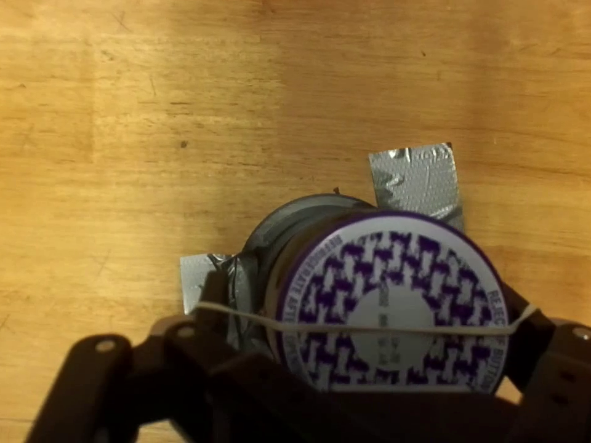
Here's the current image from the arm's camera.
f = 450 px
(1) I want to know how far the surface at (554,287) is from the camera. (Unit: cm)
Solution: 26.4
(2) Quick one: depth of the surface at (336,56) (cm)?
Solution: 26.0
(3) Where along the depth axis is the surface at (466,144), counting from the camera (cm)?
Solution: 26.4
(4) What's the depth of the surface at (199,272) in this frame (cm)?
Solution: 25.2
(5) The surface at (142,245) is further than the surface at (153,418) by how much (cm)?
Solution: 13.8
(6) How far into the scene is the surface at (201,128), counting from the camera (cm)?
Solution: 25.4
